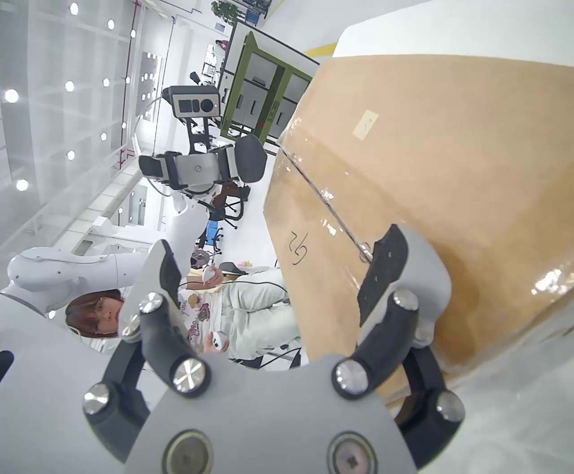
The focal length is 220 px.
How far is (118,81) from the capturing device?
204.24 inches

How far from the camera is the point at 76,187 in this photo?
470.7 cm

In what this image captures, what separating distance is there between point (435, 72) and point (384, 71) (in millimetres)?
49

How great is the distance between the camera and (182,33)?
504.5 cm

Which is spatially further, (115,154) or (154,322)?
(115,154)

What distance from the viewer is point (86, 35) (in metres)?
3.87

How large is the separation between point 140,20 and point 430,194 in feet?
25.48

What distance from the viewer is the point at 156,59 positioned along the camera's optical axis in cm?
526.9

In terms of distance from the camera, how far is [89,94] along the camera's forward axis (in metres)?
4.45

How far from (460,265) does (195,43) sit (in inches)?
283.17

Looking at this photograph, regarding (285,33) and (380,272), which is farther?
(285,33)

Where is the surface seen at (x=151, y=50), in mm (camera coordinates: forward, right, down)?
(5160, -3185, -4510)

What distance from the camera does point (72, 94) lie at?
4040mm

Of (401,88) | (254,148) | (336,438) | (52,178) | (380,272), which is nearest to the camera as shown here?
(336,438)

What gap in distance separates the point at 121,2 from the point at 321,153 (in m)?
7.54

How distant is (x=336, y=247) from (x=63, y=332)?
1.635 ft

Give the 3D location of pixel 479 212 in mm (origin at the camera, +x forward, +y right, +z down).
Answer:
(90, 91, -7)

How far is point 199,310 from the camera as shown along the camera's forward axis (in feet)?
3.19

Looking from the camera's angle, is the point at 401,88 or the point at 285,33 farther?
the point at 285,33

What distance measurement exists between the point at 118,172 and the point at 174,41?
12.136ft

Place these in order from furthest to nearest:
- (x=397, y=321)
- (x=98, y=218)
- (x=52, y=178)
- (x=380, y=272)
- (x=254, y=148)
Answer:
(x=98, y=218), (x=52, y=178), (x=254, y=148), (x=380, y=272), (x=397, y=321)

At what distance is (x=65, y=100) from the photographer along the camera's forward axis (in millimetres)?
3910

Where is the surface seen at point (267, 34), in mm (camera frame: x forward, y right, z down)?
(1476, -71, -1394)
